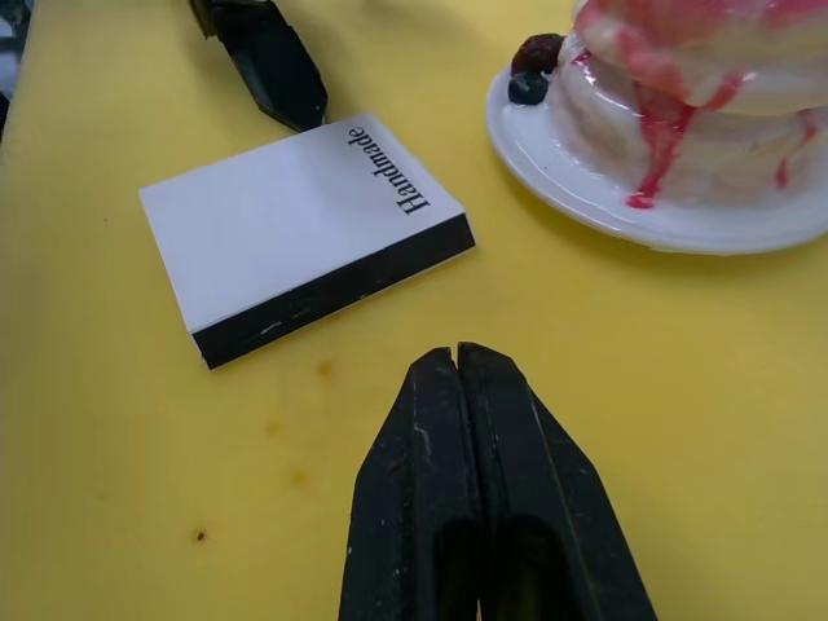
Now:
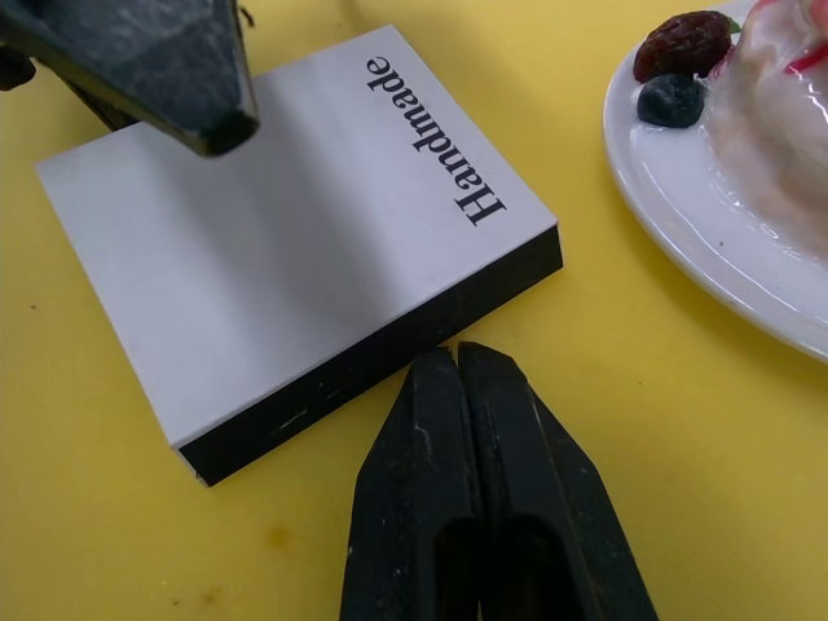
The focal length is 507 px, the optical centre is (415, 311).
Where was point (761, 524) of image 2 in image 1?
[561, 322]
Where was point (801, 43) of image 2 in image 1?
[581, 45]
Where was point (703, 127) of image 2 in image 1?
[546, 103]
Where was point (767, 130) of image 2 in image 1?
[571, 99]
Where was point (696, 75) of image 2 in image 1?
[542, 72]
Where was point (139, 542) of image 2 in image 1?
[184, 343]
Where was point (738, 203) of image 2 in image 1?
[558, 145]
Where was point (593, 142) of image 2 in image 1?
[485, 120]
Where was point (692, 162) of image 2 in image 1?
[537, 124]
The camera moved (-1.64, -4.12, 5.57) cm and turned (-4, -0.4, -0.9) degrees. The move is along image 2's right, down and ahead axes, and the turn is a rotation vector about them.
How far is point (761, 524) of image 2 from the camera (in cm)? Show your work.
In image 1: (561, 322)
Lens distortion: small
With the camera's turn undone = (561, 322) rotated by (4, 0.4, 0.9) degrees = (565, 289)
Shift in y = 289 − 524 = -235 px
Pixels from centre = 289 − 311 = -22 px
Depth = (focal length × move down − pixels from centre × move ahead) ÷ shift = (507 × (-4.12) − (-22) × 5.57) ÷ (-235) = (-2088.84 − (-122.54)) ÷ (-235) = -1966.3 ÷ (-235) = 8.4 cm
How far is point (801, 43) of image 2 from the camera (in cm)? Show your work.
In image 1: (581, 45)
Lens distortion: small
With the camera's turn undone = (581, 45) rotated by (4, 0.4, 0.9) degrees = (596, 0)
Shift in x = 596 − 801 = -205 px
Pixels from centre = 596 − 415 = 181 px
Depth = (focal length × move right − pixels from centre × move ahead) ÷ shift = (507 × (-1.64) − 181 × 5.57) ÷ (-205) = (-831.48 − 1008.17) ÷ (-205) = -1839.65 ÷ (-205) = 9.0 cm
